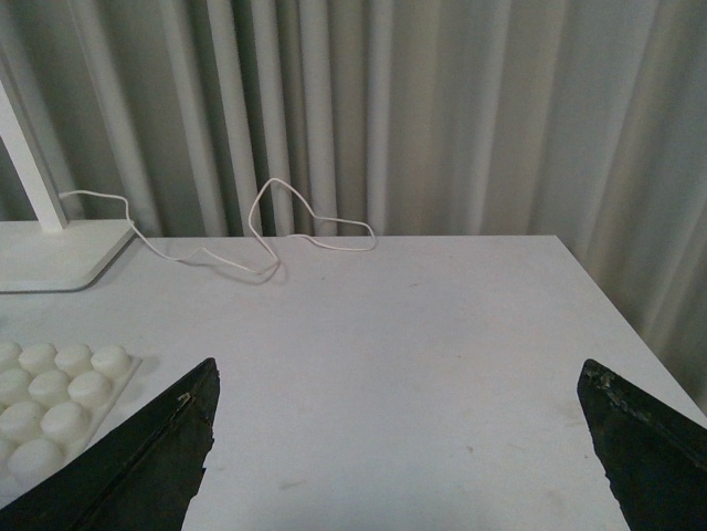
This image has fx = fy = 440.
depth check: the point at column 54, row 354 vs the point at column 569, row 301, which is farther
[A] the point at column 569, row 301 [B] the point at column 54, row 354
A
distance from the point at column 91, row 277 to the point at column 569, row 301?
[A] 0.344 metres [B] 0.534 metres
B
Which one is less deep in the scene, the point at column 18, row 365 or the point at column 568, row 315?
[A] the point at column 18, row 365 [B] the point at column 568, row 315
A
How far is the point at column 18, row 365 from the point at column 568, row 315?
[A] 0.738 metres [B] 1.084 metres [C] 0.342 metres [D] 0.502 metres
D
